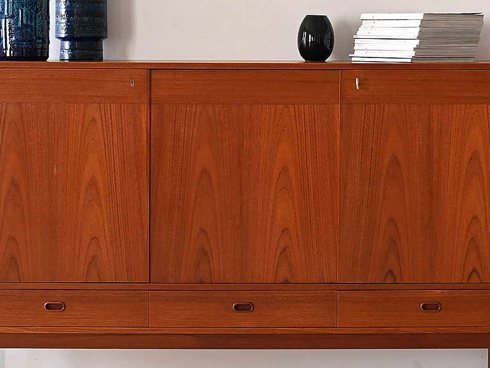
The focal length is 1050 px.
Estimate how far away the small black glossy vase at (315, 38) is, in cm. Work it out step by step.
Endpoints: (315, 15), (315, 61)
True span ≈ 12.7 cm
Span in pixels = 61 − 15 = 46 px
Distance from the camera = focal length × true span / span in pixels = 1050 × 12.7 / 46 = 289.9 cm
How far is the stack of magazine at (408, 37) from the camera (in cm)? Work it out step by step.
Endpoints: (353, 37), (479, 37)
True span ≈ 33.6 cm
Span in pixels = 479 − 353 = 126 px
Distance from the camera = focal length × true span / span in pixels = 1050 × 33.6 / 126 = 280.0 cm
